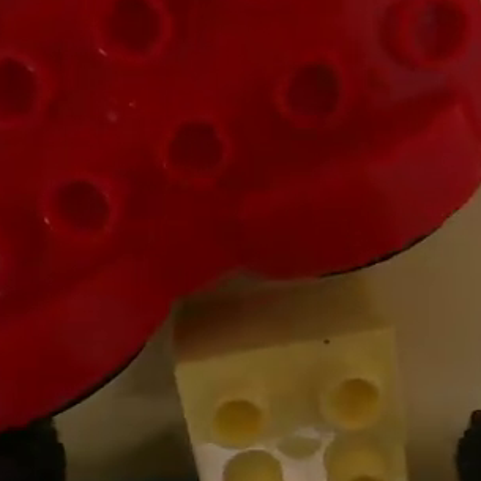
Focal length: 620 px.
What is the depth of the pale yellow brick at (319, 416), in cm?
9.3
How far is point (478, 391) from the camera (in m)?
0.12
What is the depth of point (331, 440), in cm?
9.2
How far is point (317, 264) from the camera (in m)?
0.08
